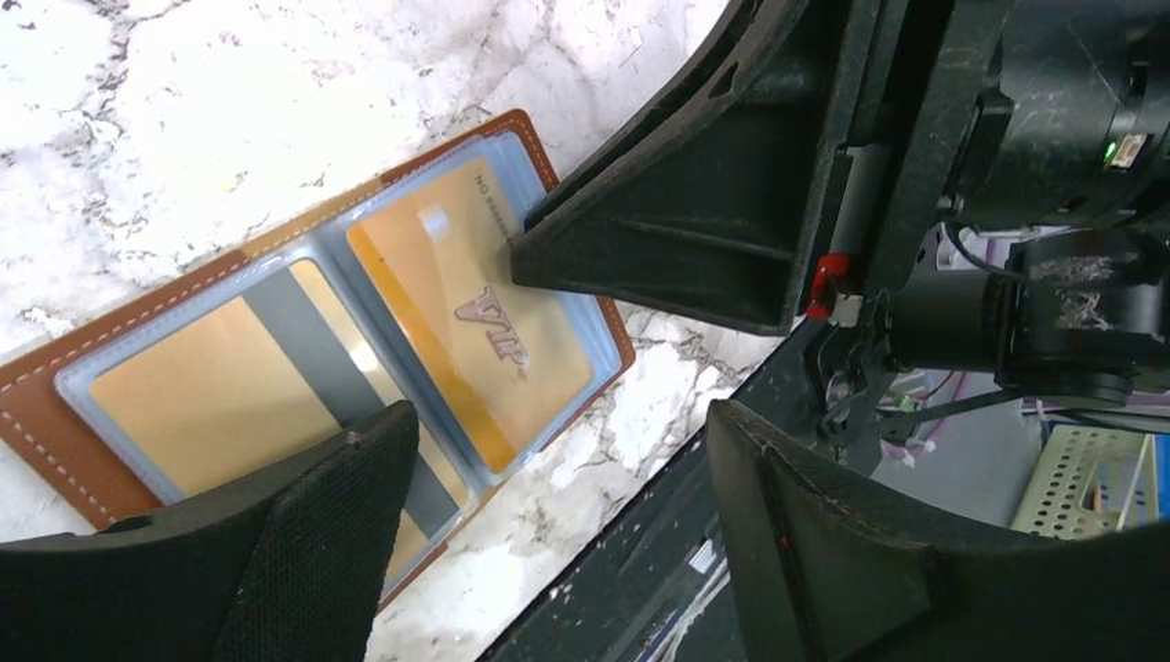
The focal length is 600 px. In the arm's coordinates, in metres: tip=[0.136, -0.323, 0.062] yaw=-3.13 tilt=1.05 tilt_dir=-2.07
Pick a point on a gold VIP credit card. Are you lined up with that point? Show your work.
Gold VIP credit card: at (483, 331)
Going straight down, the gripper lands at: (472, 397)
Gap right in the picture ≈ 0.003 m
Gap up in the picture ≈ 0.020 m
Picture right, in the arm's axes = (cos(yaw), sin(yaw)) = (cos(-3.13), sin(-3.13)) = (-1.000, -0.012)
Picture up, in the arm's axes = (-sin(yaw), cos(yaw)) = (0.012, -1.000)
Move = gap right * picture right + gap up * picture up = 0.003 * (-1.000, -0.012) + 0.020 * (0.012, -1.000) = (-0.003, -0.020) m
New position = tip + move = (0.136, -0.323) + (-0.003, -0.020) = (0.133, -0.343) m
Length of the move = sqrt((-0.003)^2 + (-0.020)^2) = 0.02022 m
Lined up (within 0.02 m)? 0.02022 >= 0.02, so no
